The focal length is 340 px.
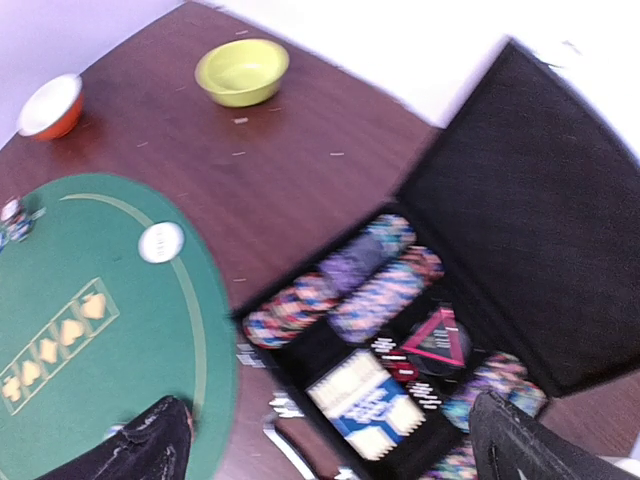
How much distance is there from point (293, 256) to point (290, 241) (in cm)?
1.7

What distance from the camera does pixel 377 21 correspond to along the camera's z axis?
1.257 feet

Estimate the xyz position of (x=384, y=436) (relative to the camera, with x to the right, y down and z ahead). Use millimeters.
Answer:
(55, 183, 272)

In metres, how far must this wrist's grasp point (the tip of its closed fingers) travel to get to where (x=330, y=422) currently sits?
0.220

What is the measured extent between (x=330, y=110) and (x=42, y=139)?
439 mm

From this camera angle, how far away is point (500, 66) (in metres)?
0.215

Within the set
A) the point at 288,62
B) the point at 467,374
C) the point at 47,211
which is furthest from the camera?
the point at 288,62

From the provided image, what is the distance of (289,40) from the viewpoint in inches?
19.82

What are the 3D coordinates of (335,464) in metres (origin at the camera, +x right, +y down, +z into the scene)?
(0.011, 0.224, 0.284)

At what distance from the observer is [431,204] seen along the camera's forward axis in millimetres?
327

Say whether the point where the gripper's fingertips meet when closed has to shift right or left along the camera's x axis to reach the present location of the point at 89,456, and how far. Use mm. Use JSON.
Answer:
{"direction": "left", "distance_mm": 55}

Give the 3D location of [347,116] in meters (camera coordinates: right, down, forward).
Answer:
(0.031, -0.163, 0.439)

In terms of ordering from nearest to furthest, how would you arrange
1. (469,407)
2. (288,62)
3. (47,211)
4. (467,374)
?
(469,407) → (467,374) → (47,211) → (288,62)

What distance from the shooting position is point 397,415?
0.280 metres

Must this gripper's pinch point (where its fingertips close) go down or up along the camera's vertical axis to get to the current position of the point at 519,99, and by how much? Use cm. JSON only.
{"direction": "up", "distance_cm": 16.0}

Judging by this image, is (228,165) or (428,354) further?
(228,165)

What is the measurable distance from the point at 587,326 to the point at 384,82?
1.331 feet

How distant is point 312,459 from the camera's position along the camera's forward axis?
28.5 centimetres

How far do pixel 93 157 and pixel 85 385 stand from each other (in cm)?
30.6

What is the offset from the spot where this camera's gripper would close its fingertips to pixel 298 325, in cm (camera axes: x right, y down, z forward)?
(-2.6, 2.6, 21.2)

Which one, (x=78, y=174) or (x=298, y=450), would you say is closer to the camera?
(x=298, y=450)

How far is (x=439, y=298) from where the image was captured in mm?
331

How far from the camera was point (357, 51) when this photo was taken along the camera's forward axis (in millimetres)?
444

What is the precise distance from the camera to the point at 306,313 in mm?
306

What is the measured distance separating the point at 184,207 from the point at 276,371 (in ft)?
0.712

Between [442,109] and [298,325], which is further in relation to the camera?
[442,109]

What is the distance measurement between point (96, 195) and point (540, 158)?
49.2 centimetres
